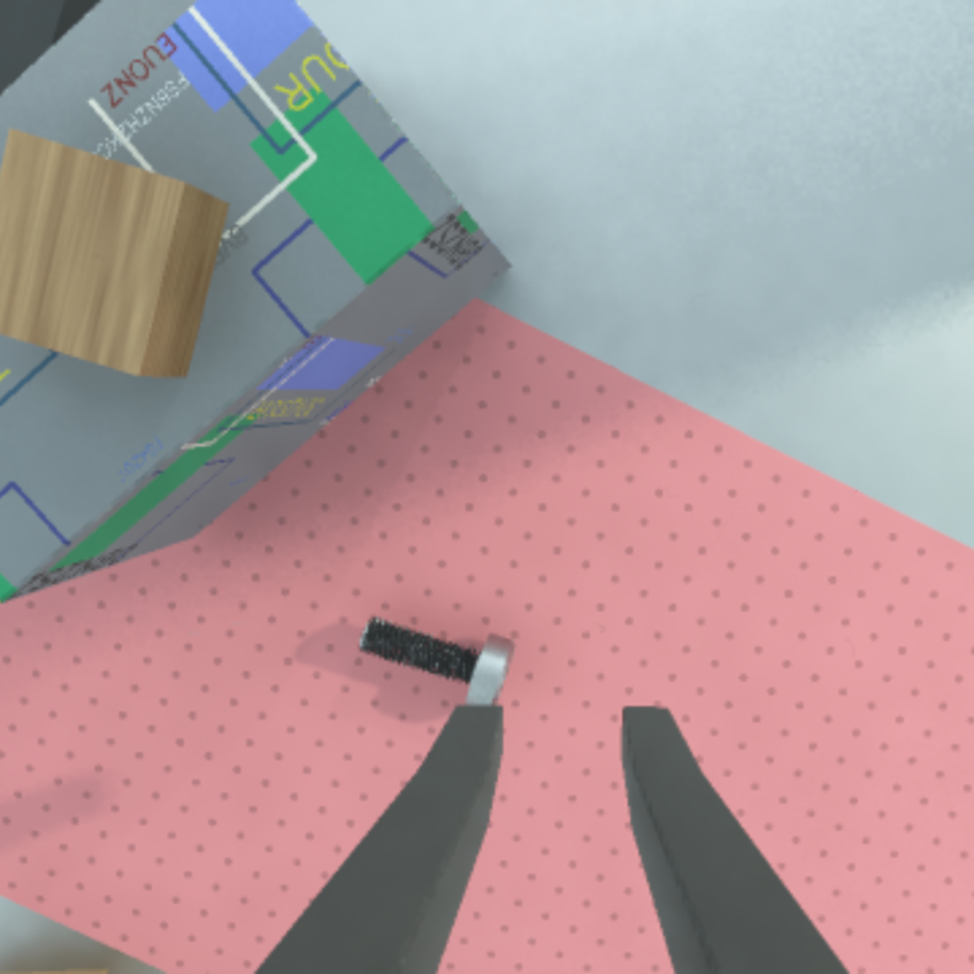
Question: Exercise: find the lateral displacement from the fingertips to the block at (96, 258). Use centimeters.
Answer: 8.4 left

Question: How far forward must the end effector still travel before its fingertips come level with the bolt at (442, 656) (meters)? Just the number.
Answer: 0.095

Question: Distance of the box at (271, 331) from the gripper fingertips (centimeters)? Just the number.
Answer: 9.9

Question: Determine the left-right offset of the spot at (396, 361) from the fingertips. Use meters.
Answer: 0.050 left

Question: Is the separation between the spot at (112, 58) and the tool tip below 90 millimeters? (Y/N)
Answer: N

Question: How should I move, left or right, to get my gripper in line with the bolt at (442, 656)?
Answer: left

